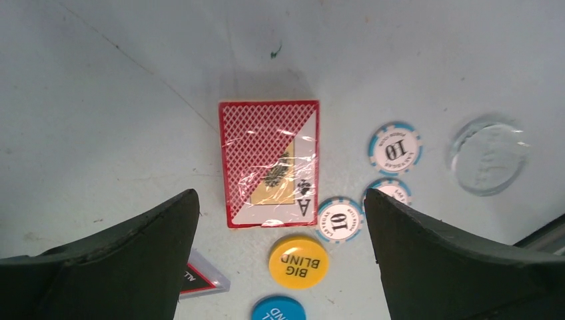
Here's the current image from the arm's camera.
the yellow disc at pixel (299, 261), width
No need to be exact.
Roughly 5 cm.
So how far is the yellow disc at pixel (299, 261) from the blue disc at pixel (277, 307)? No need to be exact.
~5 cm
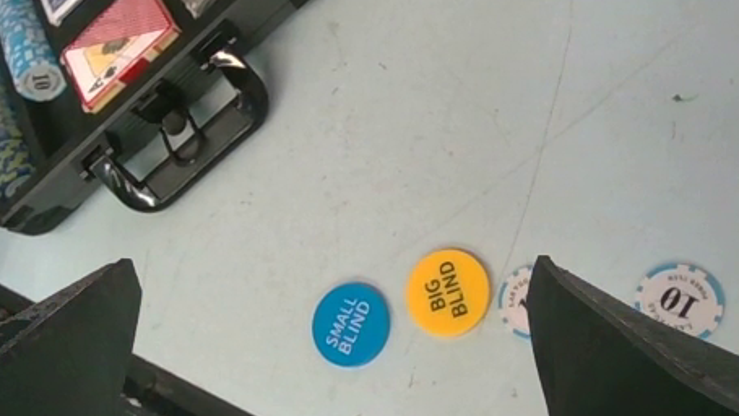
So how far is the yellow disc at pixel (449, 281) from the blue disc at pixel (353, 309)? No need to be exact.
~6 cm
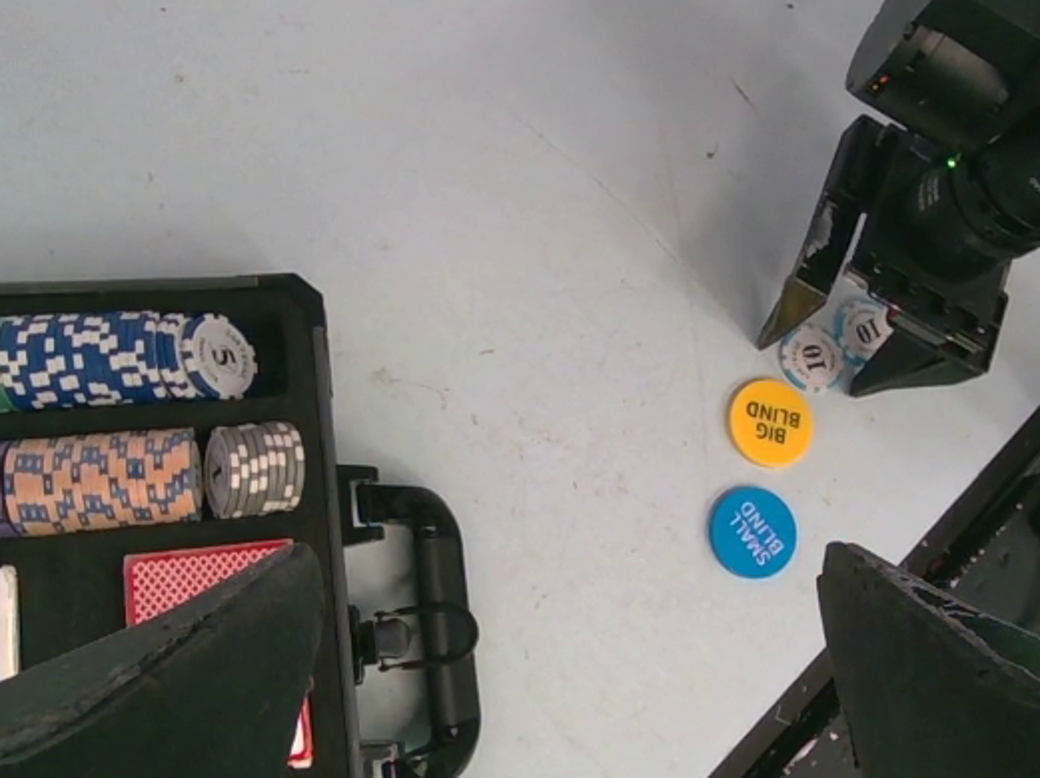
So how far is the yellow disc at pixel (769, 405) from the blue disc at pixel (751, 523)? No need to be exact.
~7 cm
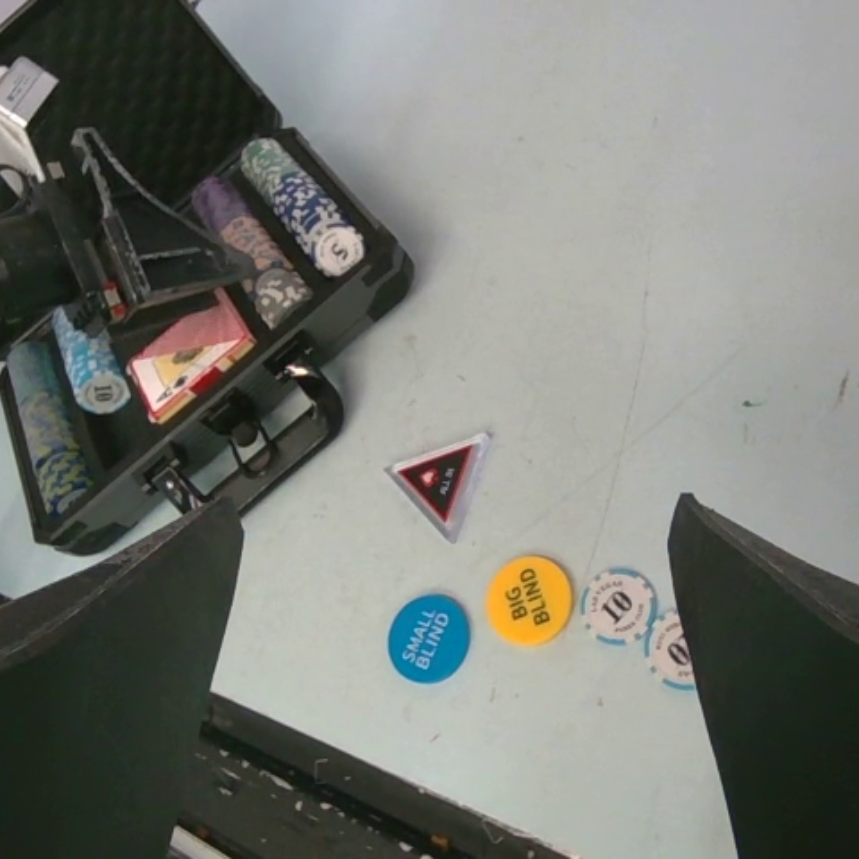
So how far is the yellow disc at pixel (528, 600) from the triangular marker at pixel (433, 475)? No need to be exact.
~11 cm
